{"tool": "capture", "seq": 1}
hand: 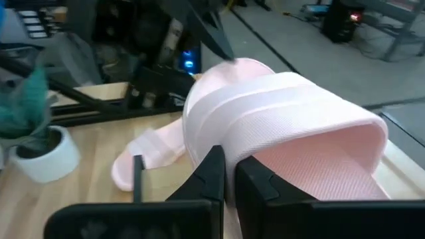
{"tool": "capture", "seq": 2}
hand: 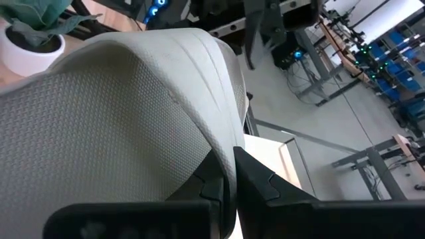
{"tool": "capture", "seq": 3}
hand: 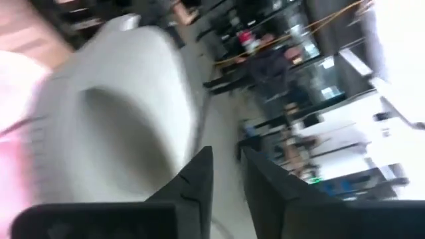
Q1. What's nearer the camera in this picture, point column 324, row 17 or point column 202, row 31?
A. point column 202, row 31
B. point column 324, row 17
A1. B

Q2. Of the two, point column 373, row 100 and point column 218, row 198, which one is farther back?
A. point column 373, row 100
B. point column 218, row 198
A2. A

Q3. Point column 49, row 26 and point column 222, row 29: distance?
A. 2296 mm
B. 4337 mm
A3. B

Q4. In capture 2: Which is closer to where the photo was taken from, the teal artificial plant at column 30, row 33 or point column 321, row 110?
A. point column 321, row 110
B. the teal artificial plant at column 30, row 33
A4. B

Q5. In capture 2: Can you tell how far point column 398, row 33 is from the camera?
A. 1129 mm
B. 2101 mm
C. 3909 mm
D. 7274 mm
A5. C

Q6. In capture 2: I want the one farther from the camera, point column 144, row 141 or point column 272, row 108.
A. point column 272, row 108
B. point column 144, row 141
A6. A

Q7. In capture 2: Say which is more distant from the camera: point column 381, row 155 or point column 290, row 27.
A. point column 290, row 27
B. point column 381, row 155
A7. B

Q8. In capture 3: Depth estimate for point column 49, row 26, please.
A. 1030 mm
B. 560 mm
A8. B

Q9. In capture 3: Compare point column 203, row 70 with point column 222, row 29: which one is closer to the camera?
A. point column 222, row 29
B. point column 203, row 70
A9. B

